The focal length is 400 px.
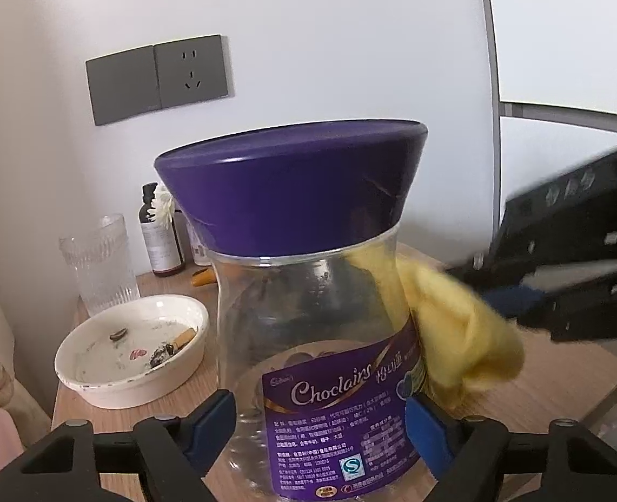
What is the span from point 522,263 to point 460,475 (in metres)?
0.117

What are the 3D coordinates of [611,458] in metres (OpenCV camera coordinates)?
(0.067, 0.043, 0.063)

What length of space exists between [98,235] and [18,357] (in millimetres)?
248

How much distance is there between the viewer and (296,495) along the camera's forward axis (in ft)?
0.482

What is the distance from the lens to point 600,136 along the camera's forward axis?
46.8 cm

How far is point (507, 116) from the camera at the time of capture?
629 millimetres

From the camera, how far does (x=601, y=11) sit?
15.41 inches

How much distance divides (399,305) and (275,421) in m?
0.065

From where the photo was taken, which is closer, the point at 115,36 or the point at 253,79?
the point at 115,36

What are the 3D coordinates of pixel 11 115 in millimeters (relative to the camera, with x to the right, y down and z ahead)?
(-349, -173, 370)

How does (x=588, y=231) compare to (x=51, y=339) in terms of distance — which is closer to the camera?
(x=588, y=231)

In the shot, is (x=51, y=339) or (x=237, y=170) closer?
(x=237, y=170)

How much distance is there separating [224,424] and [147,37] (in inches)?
18.33

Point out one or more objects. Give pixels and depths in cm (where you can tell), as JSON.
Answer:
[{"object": "cloth", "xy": [454, 328]}, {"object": "wide purple lid", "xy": [292, 188], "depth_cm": 11.6}, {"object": "white dish", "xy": [130, 350], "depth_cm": 30.8}, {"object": "wooden worktop", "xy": [562, 377], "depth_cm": 22.5}, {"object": "ribbed glass", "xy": [100, 263]}, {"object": "grey wall socket", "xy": [159, 78], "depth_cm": 43.8}]

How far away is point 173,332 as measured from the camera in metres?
0.324

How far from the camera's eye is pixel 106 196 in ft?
1.484

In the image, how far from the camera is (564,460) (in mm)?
66

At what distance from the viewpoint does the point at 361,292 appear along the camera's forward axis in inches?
5.56
